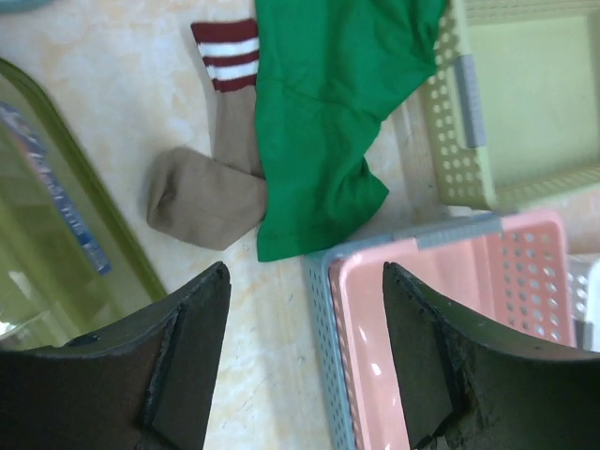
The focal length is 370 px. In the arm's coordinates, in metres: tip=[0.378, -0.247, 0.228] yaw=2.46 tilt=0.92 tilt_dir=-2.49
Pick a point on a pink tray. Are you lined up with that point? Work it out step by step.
Pink tray: pixel (507, 276)
Going straight down, the gripper lands at: (247, 248)
Offset right in the image ~ 0.253 m
Offset up in the image ~ -0.031 m
Image right, in the arm's axes = (cos(yaw), sin(yaw)) = (cos(2.46), sin(2.46)) = (-0.777, 0.630)
Image up, in the arm's axes = (-sin(yaw), cos(yaw)) = (-0.630, -0.777)
Move = offset right * image right + offset up * image up = 0.253 * (-0.777, 0.630) + (-0.031) * (-0.630, -0.777) = (-0.177, 0.183) m
Target = tip + move = (0.378, -0.247) + (-0.177, 0.183) = (0.201, -0.064) m
Distance to move = sqrt((-0.177)**2 + 0.183**2) = 0.255 m
Lined up (within 0.02 m)? 0.255 >= 0.02, so no
